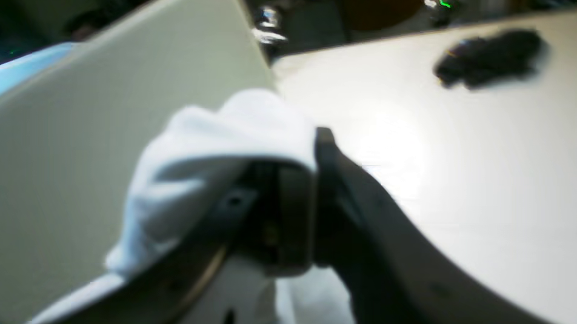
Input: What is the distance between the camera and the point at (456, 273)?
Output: 5.9 centimeters
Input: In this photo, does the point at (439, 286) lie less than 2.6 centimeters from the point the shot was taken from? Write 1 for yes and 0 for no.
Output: 0
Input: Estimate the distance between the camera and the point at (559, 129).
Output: 57.5 centimeters
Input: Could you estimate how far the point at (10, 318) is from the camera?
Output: 52.7 centimeters
